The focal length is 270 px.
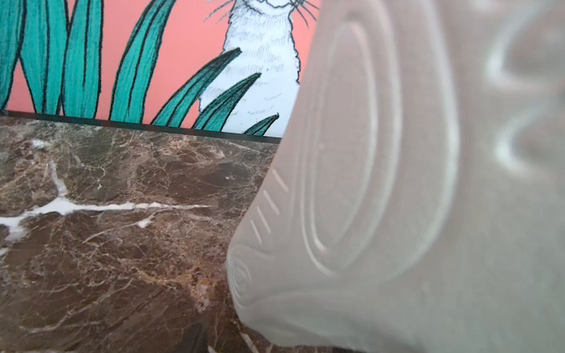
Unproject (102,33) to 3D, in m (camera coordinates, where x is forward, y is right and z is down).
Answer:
(0.222, -0.151, -0.112)

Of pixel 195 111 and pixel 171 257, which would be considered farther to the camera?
pixel 195 111

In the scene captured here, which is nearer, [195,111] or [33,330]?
[33,330]

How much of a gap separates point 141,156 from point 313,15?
187mm

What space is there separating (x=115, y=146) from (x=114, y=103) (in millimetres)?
61

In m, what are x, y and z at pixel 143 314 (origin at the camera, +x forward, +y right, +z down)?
(0.150, -0.080, 0.074)

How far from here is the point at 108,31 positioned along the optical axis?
22.2cm

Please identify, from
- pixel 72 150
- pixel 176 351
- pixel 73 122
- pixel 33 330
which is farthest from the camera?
pixel 73 122

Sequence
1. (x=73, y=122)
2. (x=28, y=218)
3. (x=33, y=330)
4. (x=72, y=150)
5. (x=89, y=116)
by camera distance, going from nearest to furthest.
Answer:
(x=33, y=330), (x=28, y=218), (x=72, y=150), (x=73, y=122), (x=89, y=116)

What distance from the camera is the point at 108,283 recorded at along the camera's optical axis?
156mm

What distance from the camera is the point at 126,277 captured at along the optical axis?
161 millimetres

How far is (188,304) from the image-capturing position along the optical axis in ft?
0.523

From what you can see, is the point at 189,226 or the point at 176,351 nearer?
the point at 176,351

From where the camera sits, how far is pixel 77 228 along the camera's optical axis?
0.570 feet

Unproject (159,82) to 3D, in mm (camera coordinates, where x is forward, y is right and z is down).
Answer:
(256, -119, -84)

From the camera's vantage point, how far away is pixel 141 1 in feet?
0.696

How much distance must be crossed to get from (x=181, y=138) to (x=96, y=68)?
96mm

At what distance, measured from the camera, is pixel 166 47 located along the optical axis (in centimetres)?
23.6

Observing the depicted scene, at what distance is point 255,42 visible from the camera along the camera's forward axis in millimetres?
246

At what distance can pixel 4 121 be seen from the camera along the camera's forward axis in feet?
0.710

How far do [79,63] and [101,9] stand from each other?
53 millimetres

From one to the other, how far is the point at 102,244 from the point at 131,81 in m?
0.151

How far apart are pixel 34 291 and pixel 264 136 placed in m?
0.231
